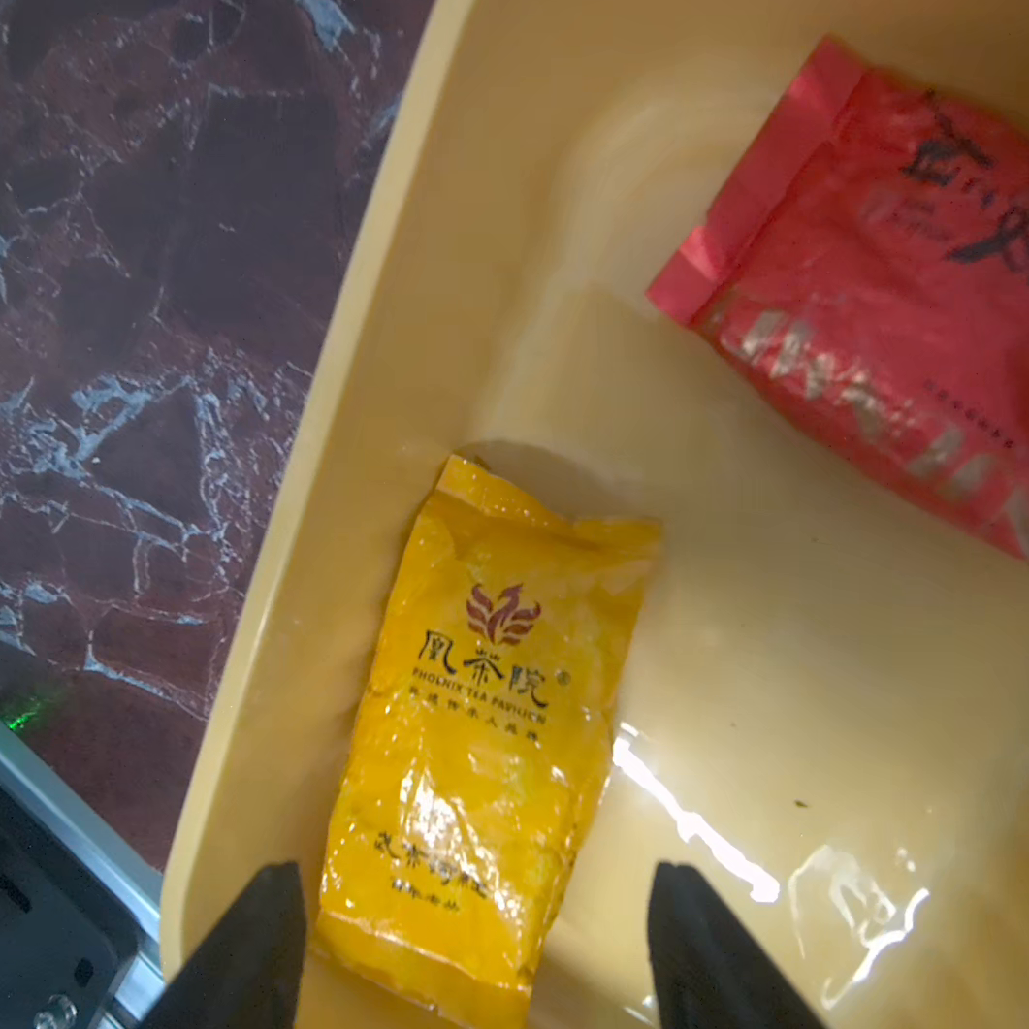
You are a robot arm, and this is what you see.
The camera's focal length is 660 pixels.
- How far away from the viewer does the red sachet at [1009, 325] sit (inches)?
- 4.2 in
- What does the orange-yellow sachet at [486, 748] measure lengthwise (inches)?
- 4.3 in
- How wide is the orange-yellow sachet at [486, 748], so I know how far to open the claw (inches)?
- 2.2 in
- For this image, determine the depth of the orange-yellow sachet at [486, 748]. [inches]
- 5.5 in
